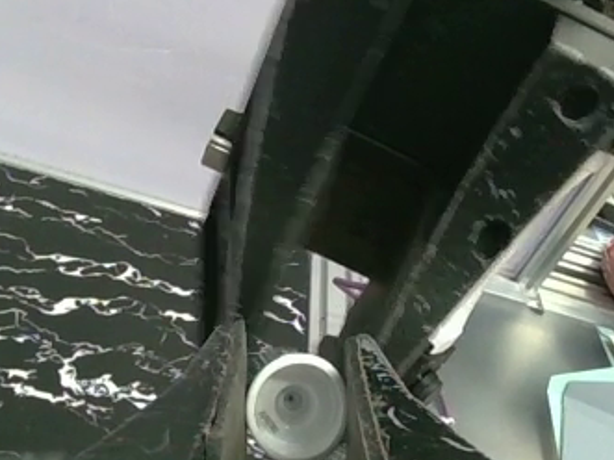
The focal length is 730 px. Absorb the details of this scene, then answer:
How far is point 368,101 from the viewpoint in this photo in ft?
0.546

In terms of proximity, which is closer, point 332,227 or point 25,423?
point 332,227

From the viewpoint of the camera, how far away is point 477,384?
77.1cm

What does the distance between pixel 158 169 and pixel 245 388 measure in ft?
2.504

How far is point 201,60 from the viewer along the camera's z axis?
78.3 centimetres

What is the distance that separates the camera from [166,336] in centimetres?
68.0

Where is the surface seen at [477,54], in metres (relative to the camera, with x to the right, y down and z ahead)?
(0.035, -0.036, 0.151)

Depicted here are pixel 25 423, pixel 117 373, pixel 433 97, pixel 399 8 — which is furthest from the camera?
pixel 117 373

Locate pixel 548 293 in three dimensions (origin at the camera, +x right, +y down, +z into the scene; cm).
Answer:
(31.9, 8.5, 95.1)

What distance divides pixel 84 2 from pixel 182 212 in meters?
0.243

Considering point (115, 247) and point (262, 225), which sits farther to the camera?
point (115, 247)

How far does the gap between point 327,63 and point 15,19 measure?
714 mm

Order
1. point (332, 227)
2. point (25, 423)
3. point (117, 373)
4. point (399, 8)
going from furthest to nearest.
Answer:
point (117, 373), point (25, 423), point (332, 227), point (399, 8)

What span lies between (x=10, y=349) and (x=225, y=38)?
0.380 meters

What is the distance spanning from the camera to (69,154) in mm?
827

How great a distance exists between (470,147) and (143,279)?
1.968 feet

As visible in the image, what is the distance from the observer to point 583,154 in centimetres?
14.4

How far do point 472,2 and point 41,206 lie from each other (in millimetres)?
685

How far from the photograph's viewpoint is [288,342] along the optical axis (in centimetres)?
72.7

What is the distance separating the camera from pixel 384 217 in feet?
0.618

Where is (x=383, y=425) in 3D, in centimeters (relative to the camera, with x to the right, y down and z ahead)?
(1.0, 2.6, 9.4)

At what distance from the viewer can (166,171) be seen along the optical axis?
864mm

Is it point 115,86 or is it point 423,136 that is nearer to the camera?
point 423,136
